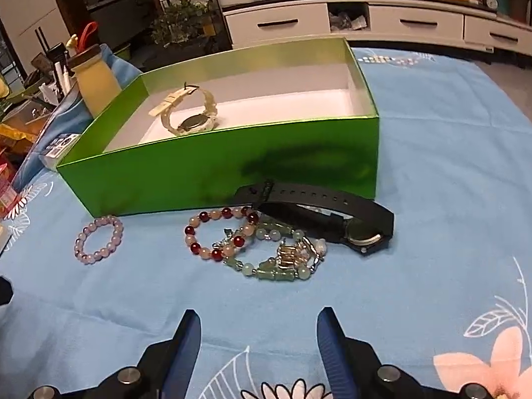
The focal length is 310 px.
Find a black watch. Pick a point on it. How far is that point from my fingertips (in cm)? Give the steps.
Where the fingertips would meet: at (263, 323), depth ≈ 12.9 cm
Black watch: at (363, 227), depth ≈ 19.8 cm
Ahead = object depth - fingertip depth = 19.8 - 12.9 = 6.9 cm
Right of the fingertips ≈ 6.8 cm
Down from the fingertips ≈ -4.4 cm
Distance = √(ahead² + right² + down²) = √(6.9² + 6.8² + (-4.4)²) = 10.6 cm
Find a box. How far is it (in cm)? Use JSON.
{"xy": [297, 111], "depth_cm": 32.7}
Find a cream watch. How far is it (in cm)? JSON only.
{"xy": [200, 122], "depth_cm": 32.2}
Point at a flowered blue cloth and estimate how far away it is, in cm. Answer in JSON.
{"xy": [493, 286], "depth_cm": 15.8}
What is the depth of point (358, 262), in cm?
19.4
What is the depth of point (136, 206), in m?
0.262
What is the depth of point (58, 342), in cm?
19.8
